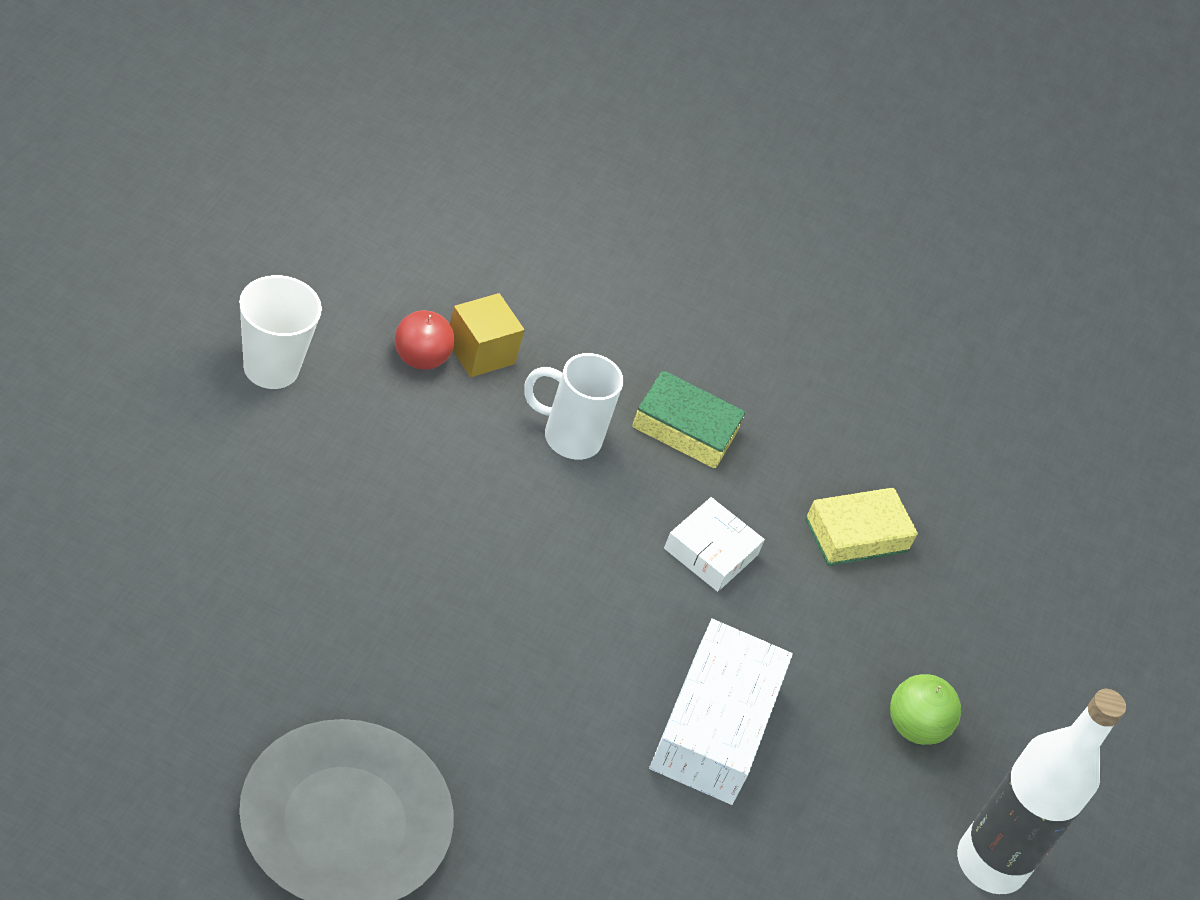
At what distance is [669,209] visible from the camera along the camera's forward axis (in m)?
2.646

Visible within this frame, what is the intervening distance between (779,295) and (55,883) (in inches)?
45.20

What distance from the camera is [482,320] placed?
93.52 inches

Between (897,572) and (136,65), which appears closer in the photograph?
(897,572)

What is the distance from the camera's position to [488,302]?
2395 mm

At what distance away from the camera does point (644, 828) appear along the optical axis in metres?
2.076

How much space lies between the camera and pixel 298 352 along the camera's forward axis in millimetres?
2280

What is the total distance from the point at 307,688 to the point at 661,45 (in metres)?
1.150

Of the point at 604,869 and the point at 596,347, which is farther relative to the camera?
the point at 596,347

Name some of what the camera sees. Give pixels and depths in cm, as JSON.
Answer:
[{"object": "sponge", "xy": [688, 419], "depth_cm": 238.0}, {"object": "cup", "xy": [277, 329], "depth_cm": 234.0}]

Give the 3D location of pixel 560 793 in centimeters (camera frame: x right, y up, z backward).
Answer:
(-3.9, -33.9, -208.0)

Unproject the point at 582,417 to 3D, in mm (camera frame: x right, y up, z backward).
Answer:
(-19, 35, -2300)

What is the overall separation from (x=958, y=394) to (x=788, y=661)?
0.536 m

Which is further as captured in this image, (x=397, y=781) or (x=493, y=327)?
(x=493, y=327)

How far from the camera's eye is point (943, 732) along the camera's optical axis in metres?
2.173

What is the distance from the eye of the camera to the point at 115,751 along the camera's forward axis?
200.3 centimetres

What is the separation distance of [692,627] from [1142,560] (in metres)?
0.571

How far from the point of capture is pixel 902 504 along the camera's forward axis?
2370 millimetres
